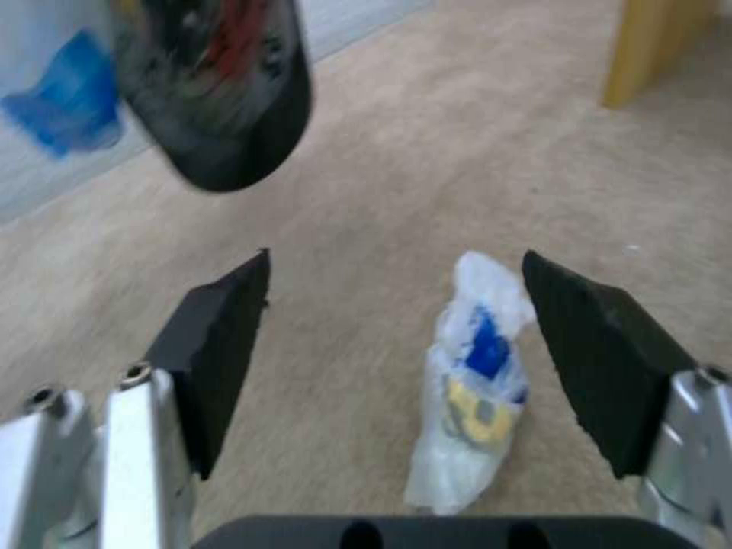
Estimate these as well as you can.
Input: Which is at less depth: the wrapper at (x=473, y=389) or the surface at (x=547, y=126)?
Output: the wrapper at (x=473, y=389)
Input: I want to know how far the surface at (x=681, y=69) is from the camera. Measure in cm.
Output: around 60.8 cm
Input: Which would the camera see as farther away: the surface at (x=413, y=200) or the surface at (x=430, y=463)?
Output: the surface at (x=413, y=200)
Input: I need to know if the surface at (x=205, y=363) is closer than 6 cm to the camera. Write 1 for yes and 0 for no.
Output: 0
